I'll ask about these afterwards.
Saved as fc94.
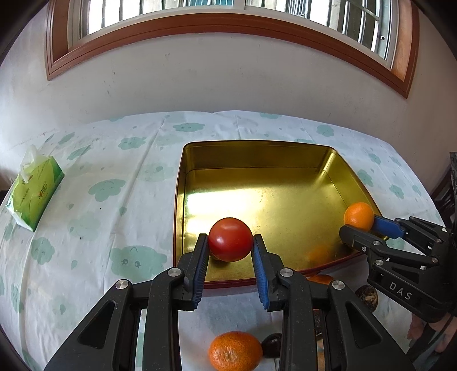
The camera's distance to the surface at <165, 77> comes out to 42.7 centimetres.
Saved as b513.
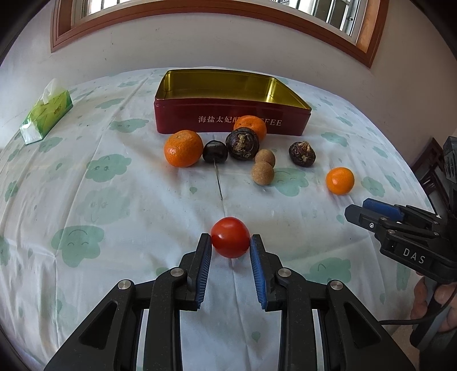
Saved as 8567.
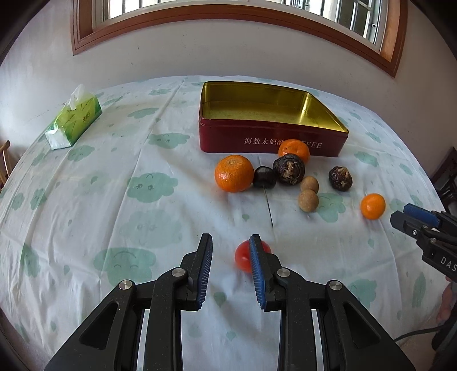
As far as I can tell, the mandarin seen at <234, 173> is 17.4 centimetres from the camera.
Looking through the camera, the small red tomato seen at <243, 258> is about 13.0 centimetres away.
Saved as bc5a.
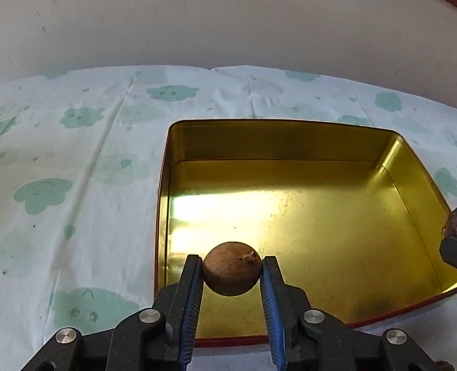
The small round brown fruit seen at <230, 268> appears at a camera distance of 10.7 centimetres.
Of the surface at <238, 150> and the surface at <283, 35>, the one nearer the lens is the surface at <238, 150>.
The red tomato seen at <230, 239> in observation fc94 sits 10.3 centimetres from the camera.
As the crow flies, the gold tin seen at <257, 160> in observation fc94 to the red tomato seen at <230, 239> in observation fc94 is 17.1 centimetres.
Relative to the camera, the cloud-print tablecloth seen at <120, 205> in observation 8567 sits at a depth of 17.5 centimetres.
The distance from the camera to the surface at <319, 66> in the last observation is 52.7 centimetres.
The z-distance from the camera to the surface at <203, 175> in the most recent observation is 25.5 centimetres.
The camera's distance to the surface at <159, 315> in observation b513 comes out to 4.8 centimetres.
